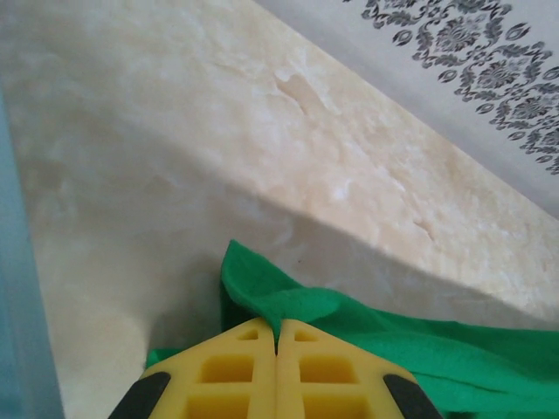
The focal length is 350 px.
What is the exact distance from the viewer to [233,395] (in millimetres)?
59

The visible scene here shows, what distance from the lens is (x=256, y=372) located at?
6.5 cm

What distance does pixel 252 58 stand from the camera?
9.26 inches

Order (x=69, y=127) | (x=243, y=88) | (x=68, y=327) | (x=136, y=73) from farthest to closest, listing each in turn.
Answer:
(x=243, y=88) → (x=136, y=73) → (x=69, y=127) → (x=68, y=327)

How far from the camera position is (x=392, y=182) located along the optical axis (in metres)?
0.284

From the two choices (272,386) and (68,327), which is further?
(68,327)

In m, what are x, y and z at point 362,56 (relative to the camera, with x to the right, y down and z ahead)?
(0.075, -0.133, 0.290)

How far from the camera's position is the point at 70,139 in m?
0.160

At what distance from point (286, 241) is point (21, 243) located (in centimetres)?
13.2

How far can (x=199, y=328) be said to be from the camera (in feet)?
0.555

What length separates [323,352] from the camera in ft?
0.239

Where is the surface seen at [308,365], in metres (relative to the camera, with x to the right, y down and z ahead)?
(0.007, 0.032, 0.072)

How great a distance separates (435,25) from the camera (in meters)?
0.258

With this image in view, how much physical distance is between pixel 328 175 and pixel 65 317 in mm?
178

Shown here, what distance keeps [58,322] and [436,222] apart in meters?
0.287

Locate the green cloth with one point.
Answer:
[288,301]

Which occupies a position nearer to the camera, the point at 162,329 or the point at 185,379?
the point at 185,379

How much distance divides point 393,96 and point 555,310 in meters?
0.311
